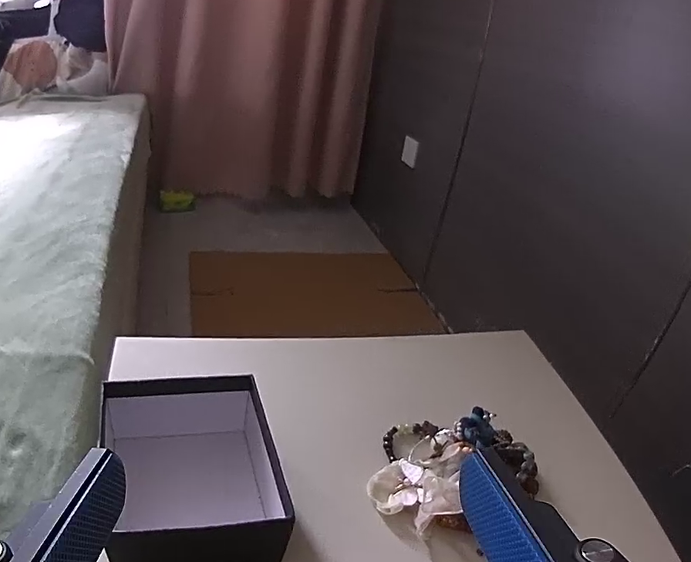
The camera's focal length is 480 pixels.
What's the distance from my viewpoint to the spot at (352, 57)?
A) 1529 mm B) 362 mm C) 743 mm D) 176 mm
A
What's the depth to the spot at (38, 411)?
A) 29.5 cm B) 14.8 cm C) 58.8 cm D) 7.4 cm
A
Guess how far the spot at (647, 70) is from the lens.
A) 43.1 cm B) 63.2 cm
B
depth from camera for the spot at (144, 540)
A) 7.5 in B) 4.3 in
A
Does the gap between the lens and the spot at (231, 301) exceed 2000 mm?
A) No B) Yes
A
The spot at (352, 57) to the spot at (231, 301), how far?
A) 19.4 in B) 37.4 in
B
